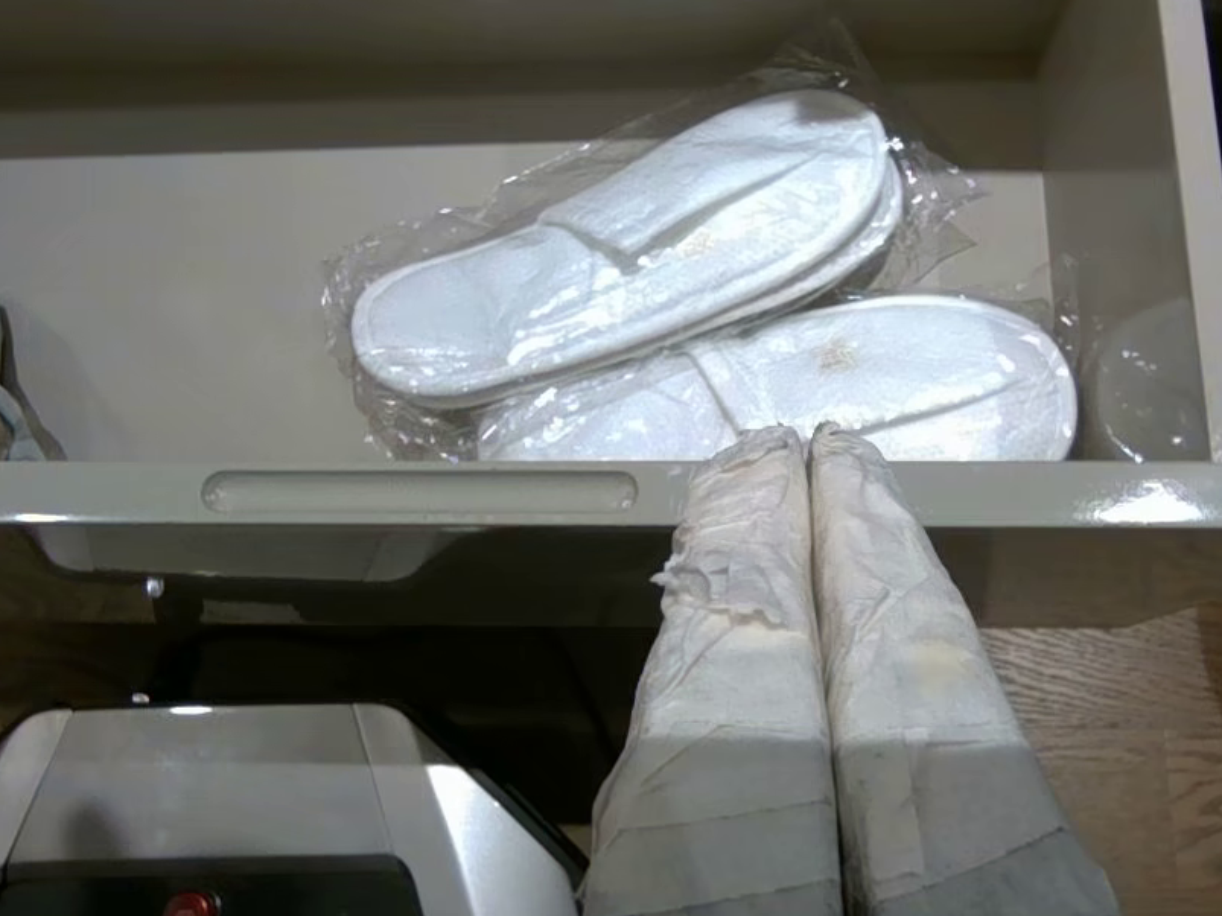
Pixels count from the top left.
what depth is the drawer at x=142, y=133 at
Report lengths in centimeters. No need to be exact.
The drawer at x=142, y=133 sits about 54 cm away.

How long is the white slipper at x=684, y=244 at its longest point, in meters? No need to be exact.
Roughly 0.26 m.

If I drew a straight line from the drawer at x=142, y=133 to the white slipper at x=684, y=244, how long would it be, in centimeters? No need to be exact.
Somewhere around 32 cm.

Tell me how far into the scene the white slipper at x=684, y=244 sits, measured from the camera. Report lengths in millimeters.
Maybe 458 mm.

